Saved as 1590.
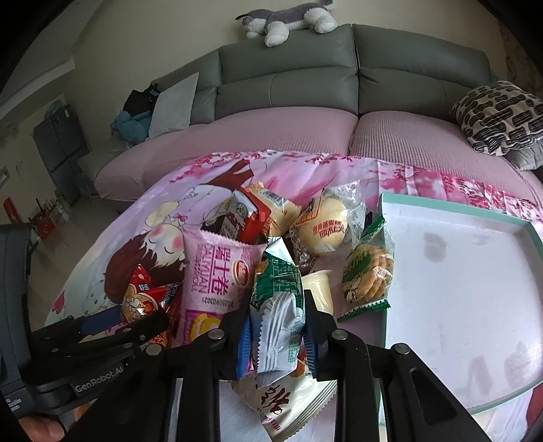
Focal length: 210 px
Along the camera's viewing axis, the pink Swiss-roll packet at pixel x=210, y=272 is 114 millimeters out.
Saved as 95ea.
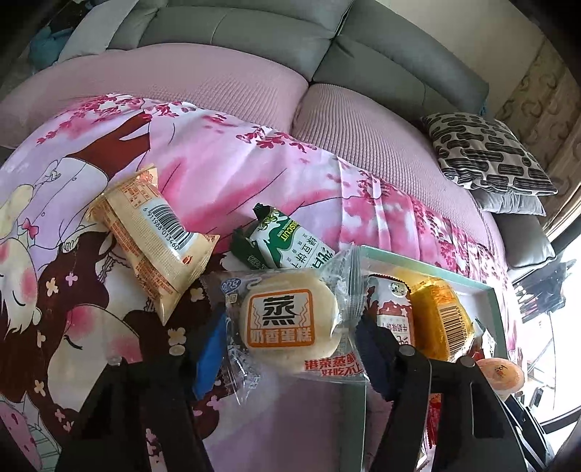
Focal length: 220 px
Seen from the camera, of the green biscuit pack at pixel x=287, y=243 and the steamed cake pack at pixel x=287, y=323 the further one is the green biscuit pack.
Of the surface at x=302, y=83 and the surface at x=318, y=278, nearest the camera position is the surface at x=318, y=278.
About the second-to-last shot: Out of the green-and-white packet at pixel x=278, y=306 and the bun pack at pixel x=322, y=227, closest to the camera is the green-and-white packet.
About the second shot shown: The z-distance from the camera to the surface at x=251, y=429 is 102 millimeters.
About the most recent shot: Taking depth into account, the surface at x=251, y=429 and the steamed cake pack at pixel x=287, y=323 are 80 millimeters apart.
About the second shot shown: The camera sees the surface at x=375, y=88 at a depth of 612 millimeters.
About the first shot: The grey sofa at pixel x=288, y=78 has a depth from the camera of 780 millimeters.
